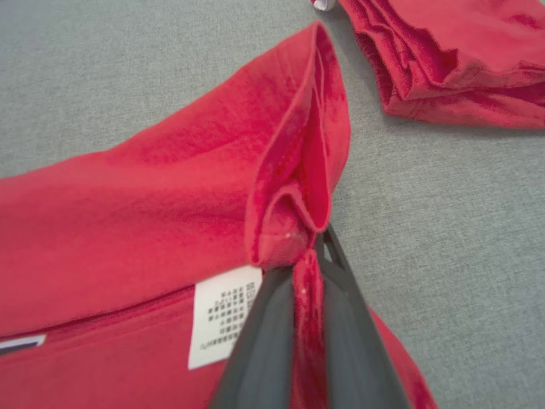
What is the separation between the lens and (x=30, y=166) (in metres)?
0.171

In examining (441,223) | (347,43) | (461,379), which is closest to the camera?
(461,379)

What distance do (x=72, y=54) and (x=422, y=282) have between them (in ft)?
0.912

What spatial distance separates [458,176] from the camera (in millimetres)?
147

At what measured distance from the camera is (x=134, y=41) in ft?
0.703

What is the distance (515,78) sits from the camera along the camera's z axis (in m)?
0.128

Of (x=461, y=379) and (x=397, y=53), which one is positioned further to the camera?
(x=397, y=53)

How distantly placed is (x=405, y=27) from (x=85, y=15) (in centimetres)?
25.9

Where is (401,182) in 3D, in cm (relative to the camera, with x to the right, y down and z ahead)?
(7.1, -1.2, 14.9)

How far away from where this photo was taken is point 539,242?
0.129m

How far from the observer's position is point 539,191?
13.9 centimetres

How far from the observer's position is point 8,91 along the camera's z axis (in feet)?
0.662

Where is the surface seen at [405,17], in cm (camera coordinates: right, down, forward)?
(6.7, -9.5, 13.3)

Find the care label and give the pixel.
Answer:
(222, 314)

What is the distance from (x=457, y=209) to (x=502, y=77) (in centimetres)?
6.9

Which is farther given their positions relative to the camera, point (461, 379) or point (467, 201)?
point (467, 201)

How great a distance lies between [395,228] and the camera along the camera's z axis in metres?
0.140

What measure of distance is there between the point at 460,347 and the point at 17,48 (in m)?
0.360
